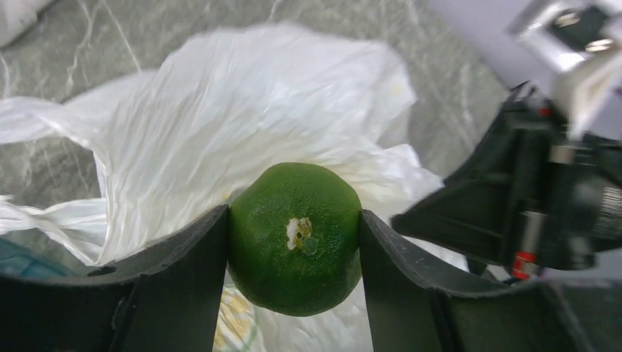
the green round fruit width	54 millimetres
